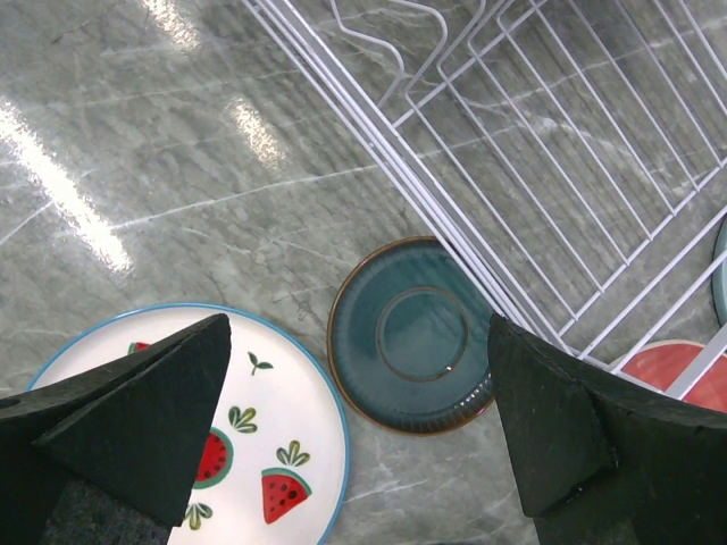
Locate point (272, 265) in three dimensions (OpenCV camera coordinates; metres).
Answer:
(-0.068, -0.003, 0.305)

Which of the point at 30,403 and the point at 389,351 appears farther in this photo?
the point at 389,351

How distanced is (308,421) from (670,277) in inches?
12.43

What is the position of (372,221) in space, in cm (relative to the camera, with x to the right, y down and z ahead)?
(0.0, -3.4, 31.8)

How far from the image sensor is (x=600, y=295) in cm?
35.6

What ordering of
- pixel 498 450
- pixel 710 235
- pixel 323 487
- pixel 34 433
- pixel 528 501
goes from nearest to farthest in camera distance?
pixel 34 433
pixel 528 501
pixel 323 487
pixel 498 450
pixel 710 235

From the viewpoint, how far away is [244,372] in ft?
0.97

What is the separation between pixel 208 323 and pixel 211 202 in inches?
7.25

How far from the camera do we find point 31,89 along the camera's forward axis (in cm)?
27.4

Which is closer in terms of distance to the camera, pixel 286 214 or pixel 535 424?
pixel 535 424

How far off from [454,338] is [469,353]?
1.6 centimetres

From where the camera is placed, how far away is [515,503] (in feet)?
1.14

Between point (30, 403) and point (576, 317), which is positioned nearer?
point (30, 403)

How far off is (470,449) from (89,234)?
30.5 centimetres

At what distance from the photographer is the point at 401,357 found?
1.049 ft

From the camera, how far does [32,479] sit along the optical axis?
0.06 meters

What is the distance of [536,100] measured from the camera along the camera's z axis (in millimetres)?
342

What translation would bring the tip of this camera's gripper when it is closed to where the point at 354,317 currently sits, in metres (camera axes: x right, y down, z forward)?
(-0.006, 0.014, 0.159)

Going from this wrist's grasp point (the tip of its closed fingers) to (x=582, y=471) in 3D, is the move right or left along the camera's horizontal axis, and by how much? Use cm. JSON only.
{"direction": "right", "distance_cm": 4.3}

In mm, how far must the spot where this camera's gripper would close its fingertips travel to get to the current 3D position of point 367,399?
177

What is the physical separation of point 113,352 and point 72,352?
24 mm

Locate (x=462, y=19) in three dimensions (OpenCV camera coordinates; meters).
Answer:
(0.067, -0.186, 0.329)

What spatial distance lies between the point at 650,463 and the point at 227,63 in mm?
318

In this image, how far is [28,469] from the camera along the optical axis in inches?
2.50

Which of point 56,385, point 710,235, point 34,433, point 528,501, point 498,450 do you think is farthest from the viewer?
point 710,235

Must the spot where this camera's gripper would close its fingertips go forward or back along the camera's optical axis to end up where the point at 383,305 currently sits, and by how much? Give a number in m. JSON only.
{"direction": "forward", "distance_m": 0.166}

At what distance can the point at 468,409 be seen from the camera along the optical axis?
0.33 meters
